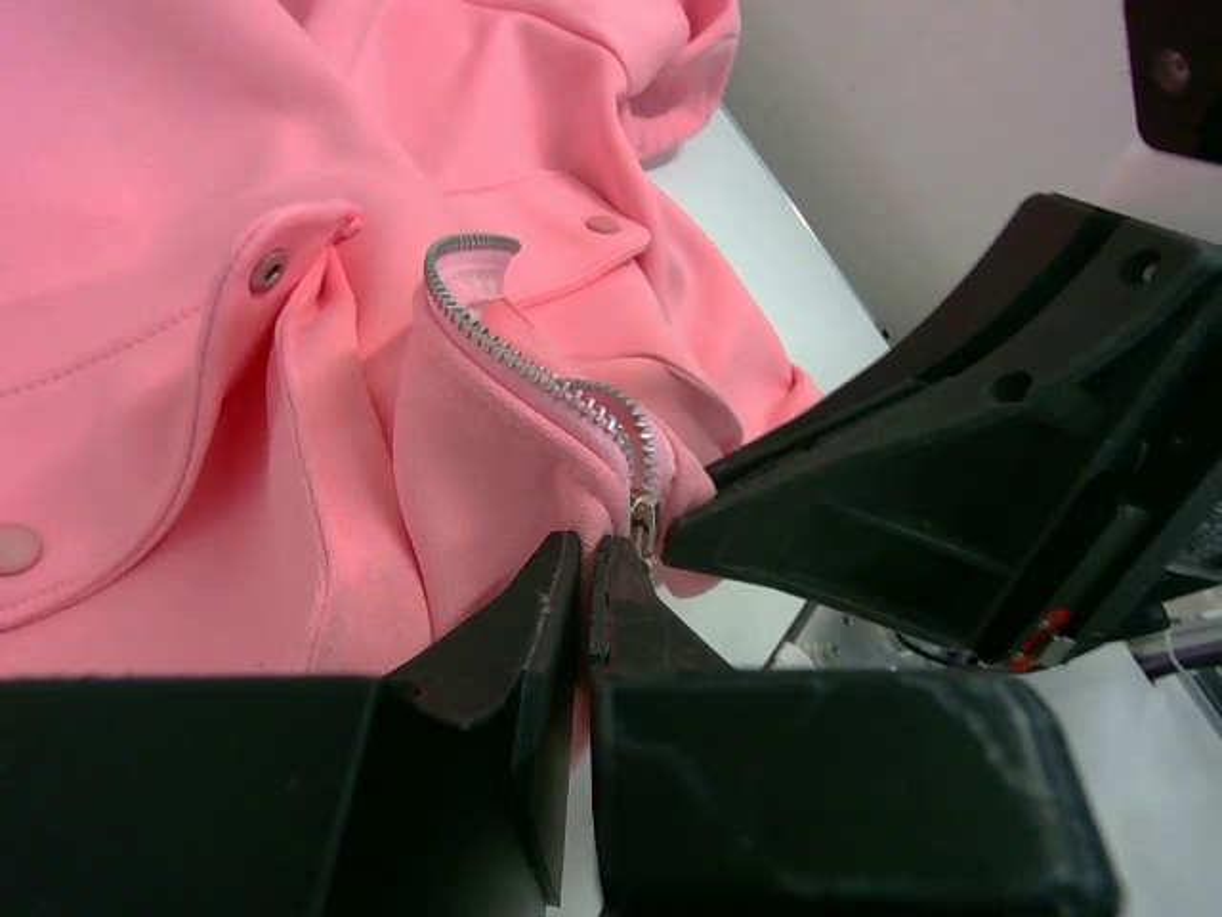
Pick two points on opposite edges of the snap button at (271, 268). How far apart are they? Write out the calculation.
Actual size ≈ 1.5 cm
Opposite edges: (250, 290), (285, 255)
Size in pixels = √((285 - 250)² + (290 - 255)²) = 49 px
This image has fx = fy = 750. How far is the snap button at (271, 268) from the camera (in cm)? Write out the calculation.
Depth = focal length · actual size / size in pixels = 750 · 1.5 / 49 = 23.0 cm
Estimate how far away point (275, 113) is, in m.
0.284
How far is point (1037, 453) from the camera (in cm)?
17.1
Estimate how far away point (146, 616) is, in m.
0.226
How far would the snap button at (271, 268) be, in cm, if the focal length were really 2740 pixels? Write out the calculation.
Depth = focal length · actual size / size in pixels = 2740 · 1.5 / 49 = 83.9 cm
